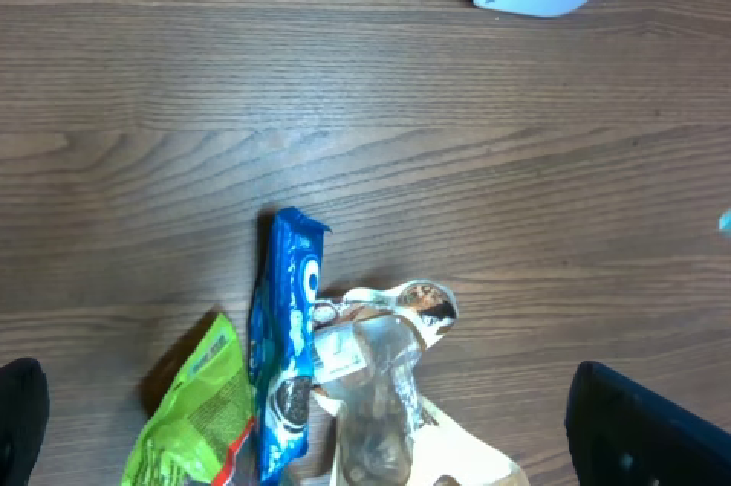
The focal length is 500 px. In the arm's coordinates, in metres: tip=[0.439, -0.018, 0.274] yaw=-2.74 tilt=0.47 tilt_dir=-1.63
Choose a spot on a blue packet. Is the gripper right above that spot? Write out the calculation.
Blue packet: at (280, 326)
Where the gripper would land: (217, 243)
Offset right in the image ≈ 0.040 m
Offset up in the image ≈ -0.053 m
Image right, in the arm's axes = (cos(yaw), sin(yaw)) = (cos(-2.74), sin(-2.74)) = (-0.920, -0.391)
Image up, in the arm's axes = (-sin(yaw), cos(yaw)) = (0.391, -0.920)
Move = offset right × image right + offset up × image up = 0.040 × (-0.920, -0.391) + (-0.053) × (0.391, -0.920) = (-0.058, 0.033) m
Target = tip + move = (0.439, -0.018) + (-0.058, 0.033) = (0.381, 0.015) m
Distance to move = √((-0.058)² + 0.033²) = 0.067 m
Lined up (within 0.02 m)? 0.067 ≥ 0.02, so no
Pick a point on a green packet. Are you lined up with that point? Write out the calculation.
Green packet: at (193, 450)
Where the gripper would land: (217, 243)
Offset right in the image ≈ -0.019 m
Offset up in the image ≈ -0.120 m
Image right, in the arm's axes = (cos(yaw), sin(yaw)) = (cos(-2.74), sin(-2.74)) = (-0.920, -0.391)
Image up, in the arm's axes = (-sin(yaw), cos(yaw)) = (0.391, -0.920)
Move = offset right × image right + offset up × image up = -0.019 × (-0.920, -0.391) + (-0.120) × (0.391, -0.920) = (-0.029, 0.118) m
Target = tip + move = (0.439, -0.018) + (-0.029, 0.118) = (0.410, 0.100) m
Distance to move = √((-0.029)² + 0.118²) = 0.122 m
Lined up (within 0.02 m)? 0.122 ≥ 0.02, so no
